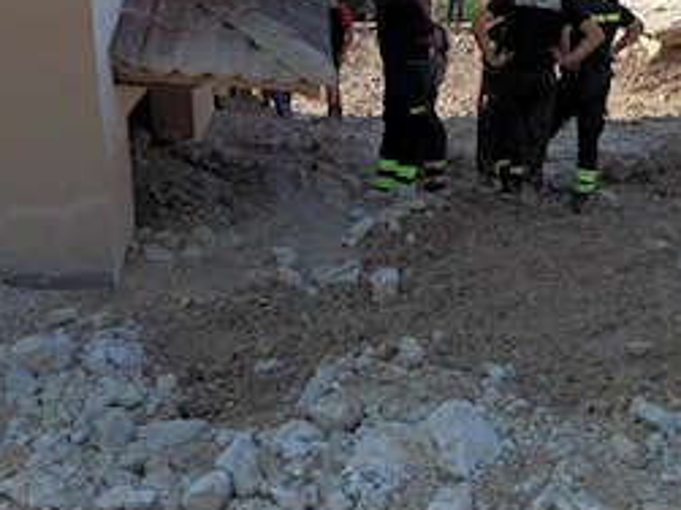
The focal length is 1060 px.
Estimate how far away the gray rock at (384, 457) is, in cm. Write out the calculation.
Edge pixels: (350, 452), (433, 452)
Physical size ≈ 31.6 cm
Size in pixels = 433 − 350 = 83 px
Depth = focal length × physical size ÷ size in pixels = 1060 × 31.6 ÷ 83 = 403.6 cm
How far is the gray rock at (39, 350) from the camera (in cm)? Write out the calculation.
Edge pixels: (9, 354), (77, 345)
Physical size ≈ 30.4 cm
Size in pixels = √((77 − 9)² + (354 − 345)²) = 69 px
Depth = focal length × physical size ÷ size in pixels = 1060 × 30.4 ÷ 69 = 467.0 cm
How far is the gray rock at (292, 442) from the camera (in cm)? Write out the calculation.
Edge pixels: (277, 452), (314, 425)
Physical size ≈ 18.2 cm
Size in pixels = √((314 − 277)² + (452 − 425)²) = 46 px
Depth = focal length × physical size ÷ size in pixels = 1060 × 18.2 ÷ 46 = 419.4 cm
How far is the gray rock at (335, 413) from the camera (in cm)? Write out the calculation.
Edge pixels: (306, 413), (364, 413)
Physical size ≈ 23.2 cm
Size in pixels = 364 − 306 = 58 px
Depth = focal length × physical size ÷ size in pixels = 1060 × 23.2 ÷ 58 = 424.0 cm
